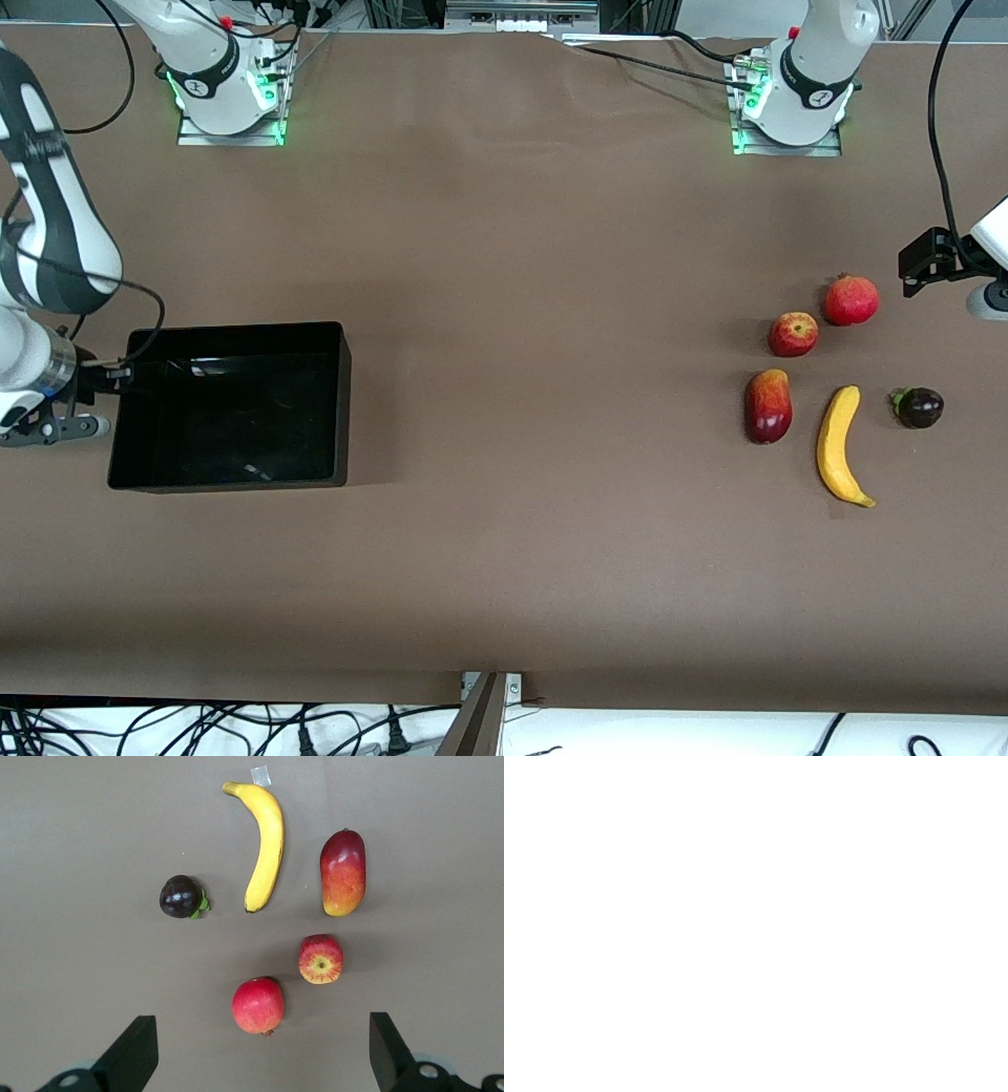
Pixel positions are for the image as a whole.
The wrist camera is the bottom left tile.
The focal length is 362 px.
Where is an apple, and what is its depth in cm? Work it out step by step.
Pixel: (321, 960)
Opposite edges: (321, 934), (321, 983)
Apparent span = 983 − 934 = 49 px
True span ≈ 6.9 cm
Distance = focal length × true span ÷ apparent span = 362 × 6.9 ÷ 49 = 51.0 cm
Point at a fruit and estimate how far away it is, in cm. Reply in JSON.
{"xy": [257, 1006], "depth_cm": 51.0}
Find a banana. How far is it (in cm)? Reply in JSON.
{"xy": [270, 844], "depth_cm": 50.0}
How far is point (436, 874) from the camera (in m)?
0.525
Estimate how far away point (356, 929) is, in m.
0.548
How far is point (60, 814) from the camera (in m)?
0.551
